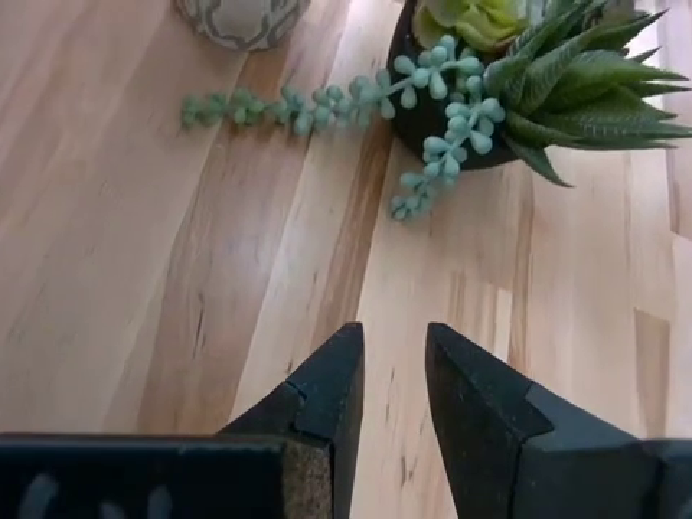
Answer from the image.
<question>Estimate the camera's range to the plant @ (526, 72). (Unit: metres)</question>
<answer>about 0.184 metres</answer>
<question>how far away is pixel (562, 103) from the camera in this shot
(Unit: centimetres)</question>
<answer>about 18.8 centimetres</answer>
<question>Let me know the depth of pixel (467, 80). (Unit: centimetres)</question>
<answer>about 20.5 centimetres</answer>
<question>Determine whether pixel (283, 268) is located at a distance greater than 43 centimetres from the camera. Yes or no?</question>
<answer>no</answer>
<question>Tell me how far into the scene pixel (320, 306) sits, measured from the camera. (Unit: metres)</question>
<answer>about 0.217 metres</answer>
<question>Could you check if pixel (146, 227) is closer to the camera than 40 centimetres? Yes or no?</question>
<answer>yes</answer>
